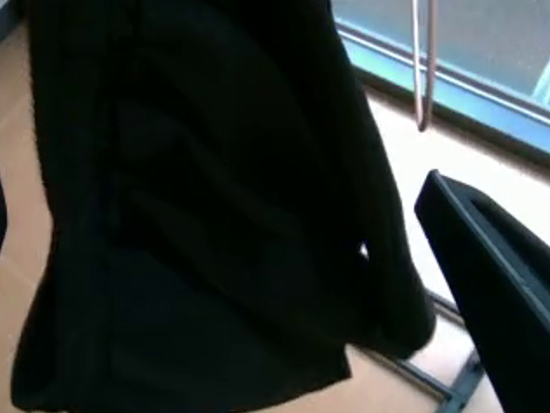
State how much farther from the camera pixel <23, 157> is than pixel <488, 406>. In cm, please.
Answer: Around 36 cm.
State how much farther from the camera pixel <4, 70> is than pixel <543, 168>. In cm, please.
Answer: Around 30 cm.
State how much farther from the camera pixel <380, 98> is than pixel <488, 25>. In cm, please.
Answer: Around 24 cm.
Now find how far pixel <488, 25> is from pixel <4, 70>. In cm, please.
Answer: Around 136 cm.
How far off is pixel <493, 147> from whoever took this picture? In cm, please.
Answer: Around 142 cm.
